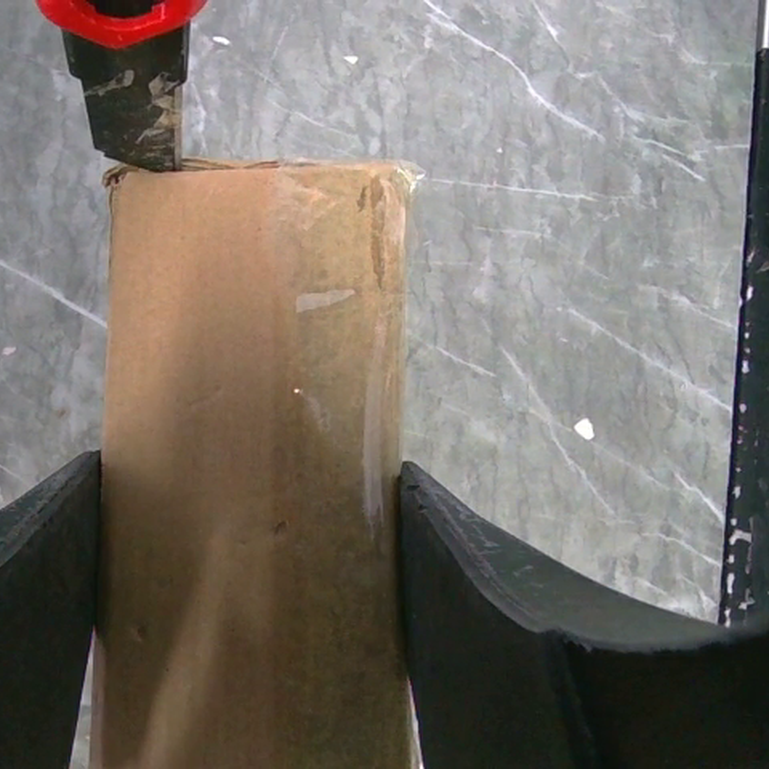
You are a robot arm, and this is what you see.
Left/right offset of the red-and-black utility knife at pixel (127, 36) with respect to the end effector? left: 21 millimeters
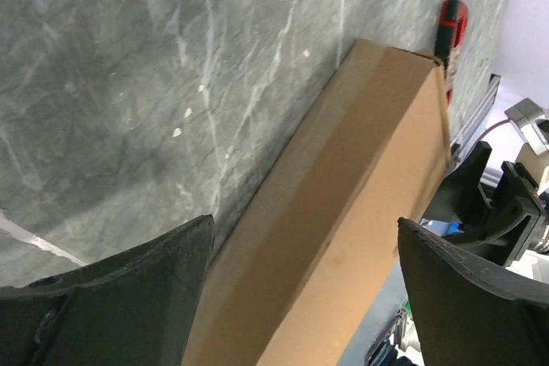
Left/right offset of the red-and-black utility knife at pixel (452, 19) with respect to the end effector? right: 137 millimeters
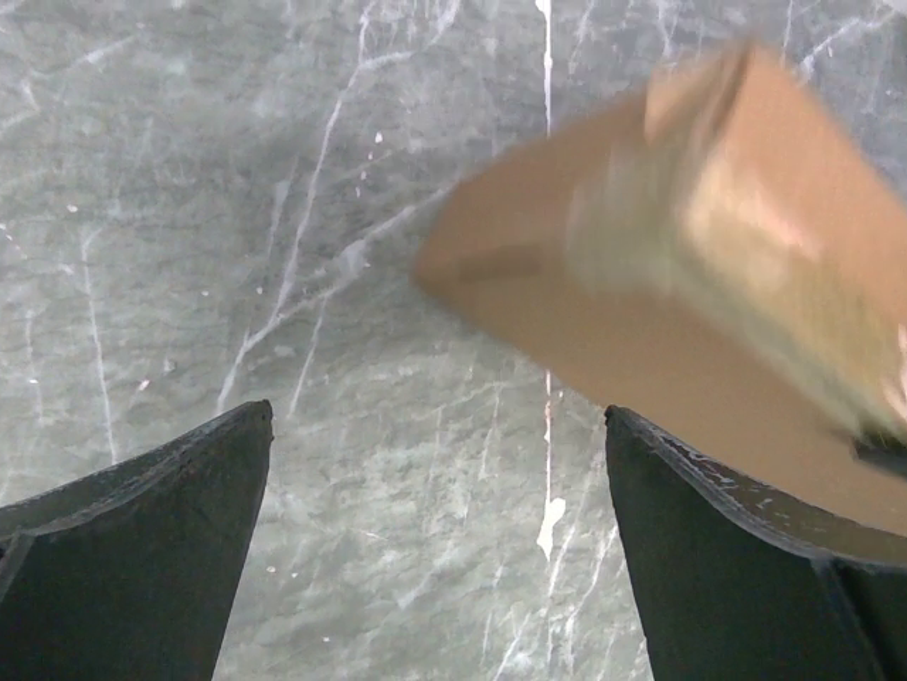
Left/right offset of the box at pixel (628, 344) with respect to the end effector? right: 68 millimeters
